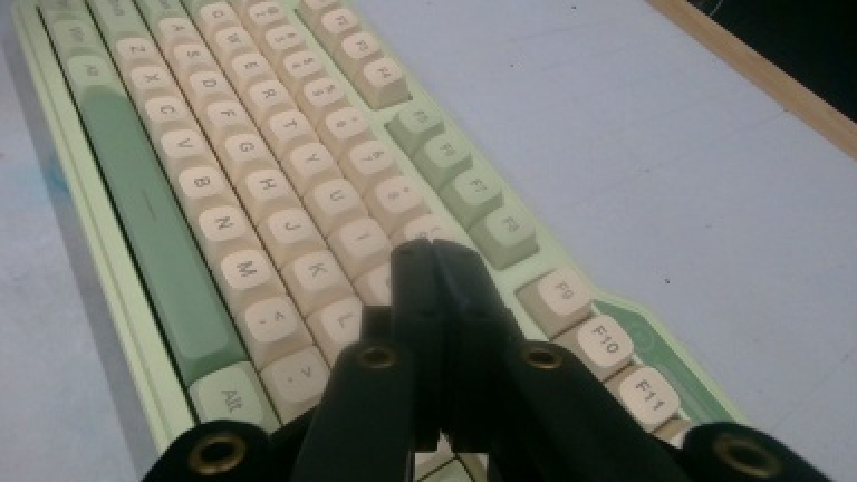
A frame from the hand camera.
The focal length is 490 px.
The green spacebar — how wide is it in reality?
Approximately 1.6cm.
